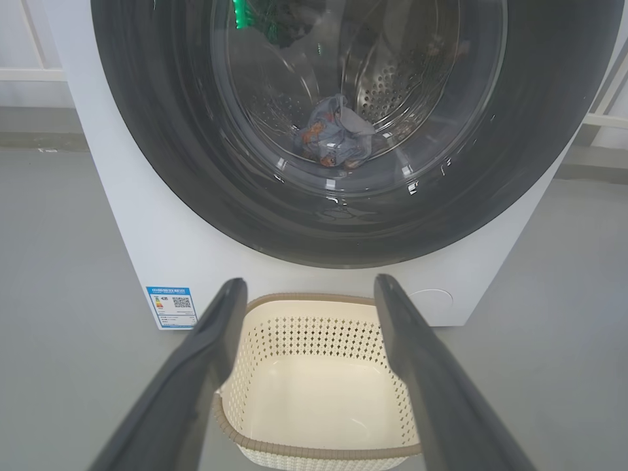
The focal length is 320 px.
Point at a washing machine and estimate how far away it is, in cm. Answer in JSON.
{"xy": [330, 136], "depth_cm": 41.1}
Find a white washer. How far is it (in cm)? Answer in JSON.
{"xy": [187, 257], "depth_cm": 44.2}
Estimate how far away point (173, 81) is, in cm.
29.3
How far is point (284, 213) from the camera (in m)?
0.377
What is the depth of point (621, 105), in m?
1.034
